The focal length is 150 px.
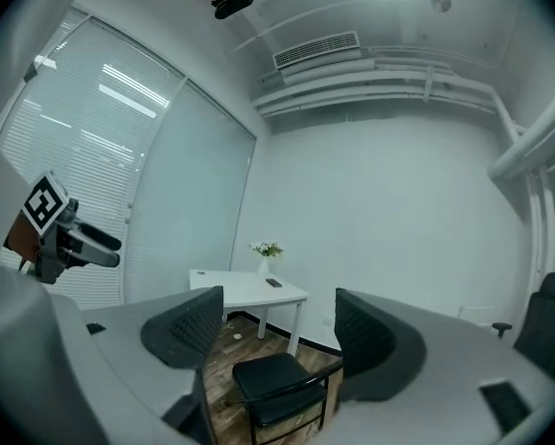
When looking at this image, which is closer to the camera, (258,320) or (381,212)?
(381,212)

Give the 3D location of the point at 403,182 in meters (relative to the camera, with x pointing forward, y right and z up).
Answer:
(1.185, 1.228, 0.383)

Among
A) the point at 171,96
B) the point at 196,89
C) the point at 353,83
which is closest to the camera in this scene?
the point at 171,96

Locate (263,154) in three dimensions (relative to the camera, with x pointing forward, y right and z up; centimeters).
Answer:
(200.1, -19.9, 96.4)

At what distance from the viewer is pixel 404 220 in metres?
1.149

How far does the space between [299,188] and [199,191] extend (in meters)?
1.094

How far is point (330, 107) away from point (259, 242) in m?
2.024

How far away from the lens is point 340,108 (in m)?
1.626

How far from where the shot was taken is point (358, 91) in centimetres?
116.8

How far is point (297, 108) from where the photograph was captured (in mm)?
1591

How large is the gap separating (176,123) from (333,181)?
1.623 m

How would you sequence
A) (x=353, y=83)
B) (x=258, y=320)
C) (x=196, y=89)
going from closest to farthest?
(x=196, y=89) < (x=353, y=83) < (x=258, y=320)

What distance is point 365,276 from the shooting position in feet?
4.121

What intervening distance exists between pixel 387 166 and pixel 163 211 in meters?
2.119

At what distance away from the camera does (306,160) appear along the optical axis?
1.763 metres

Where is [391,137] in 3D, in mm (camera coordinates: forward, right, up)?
(1277, 1255, 929)

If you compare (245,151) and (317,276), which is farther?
(245,151)

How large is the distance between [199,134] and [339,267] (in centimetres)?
185.6

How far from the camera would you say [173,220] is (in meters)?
1.137

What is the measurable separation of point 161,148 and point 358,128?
203.5 centimetres

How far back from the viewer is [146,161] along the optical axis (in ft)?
2.884

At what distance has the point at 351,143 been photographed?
1505mm
